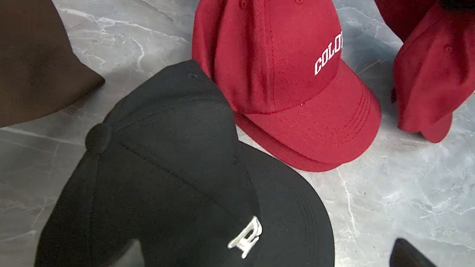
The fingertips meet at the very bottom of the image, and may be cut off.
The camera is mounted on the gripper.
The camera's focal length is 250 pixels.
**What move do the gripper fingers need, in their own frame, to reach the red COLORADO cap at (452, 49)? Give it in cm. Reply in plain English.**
Looks like 20.6 cm to the right, 1.5 cm up and 22.0 cm forward.

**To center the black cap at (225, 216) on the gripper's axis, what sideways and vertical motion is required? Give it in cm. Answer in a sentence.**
To center the black cap at (225, 216) on the tool axis, the gripper moves 2.7 cm to the left and 3.6 cm down.

